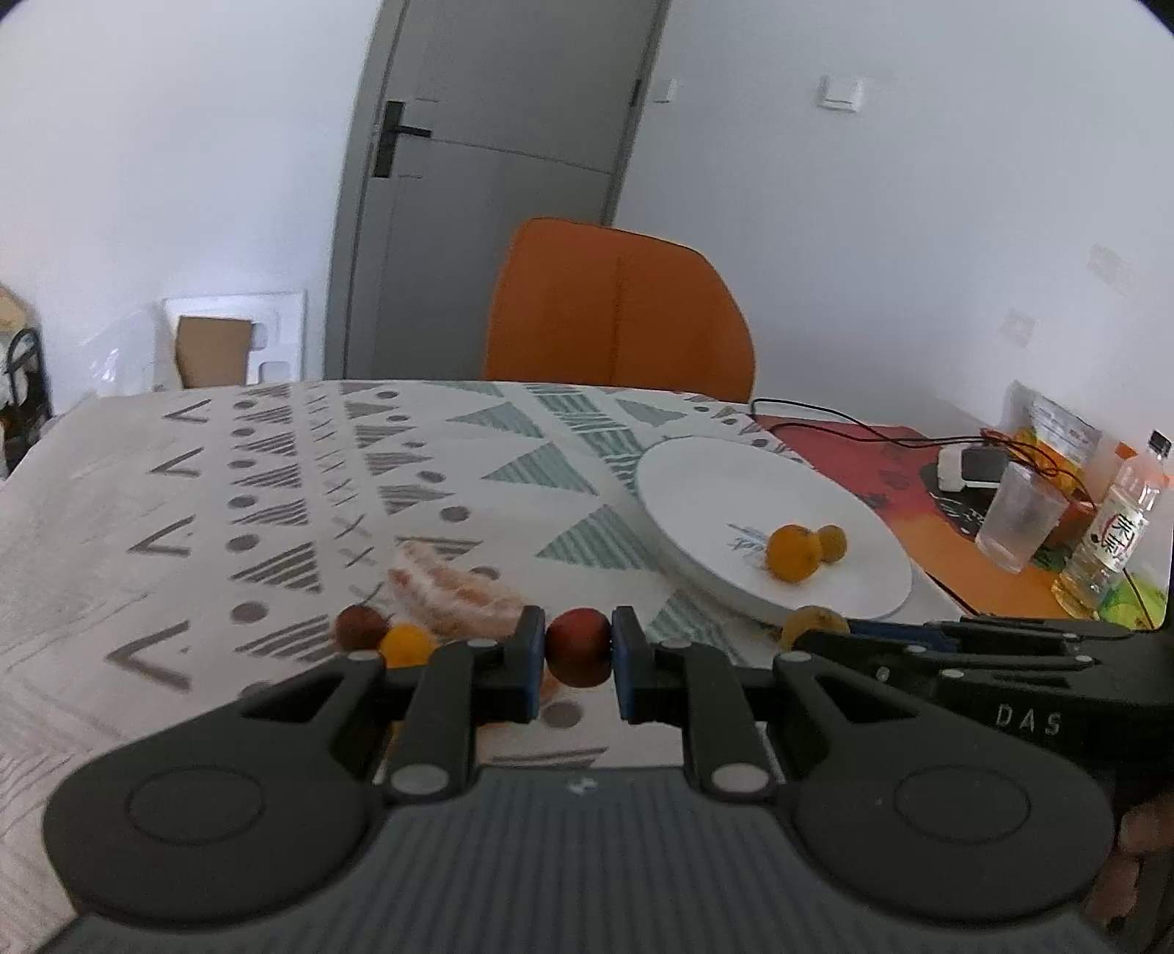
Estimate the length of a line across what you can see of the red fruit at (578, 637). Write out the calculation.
Actual size ≈ 2.0 cm
Endpoints: (578, 608), (578, 687)
Size in pixels = 687 - 608 = 79 px
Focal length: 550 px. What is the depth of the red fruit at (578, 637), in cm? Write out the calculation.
Distance = focal length × actual size / size in pixels = 550 × 2.0 / 79 = 13.9 cm
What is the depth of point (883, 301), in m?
0.886
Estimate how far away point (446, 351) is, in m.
1.681
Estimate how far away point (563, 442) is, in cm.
44.0
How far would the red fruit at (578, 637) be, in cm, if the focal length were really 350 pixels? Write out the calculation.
Distance = focal length × actual size / size in pixels = 350 × 2.0 / 79 = 8.9 cm
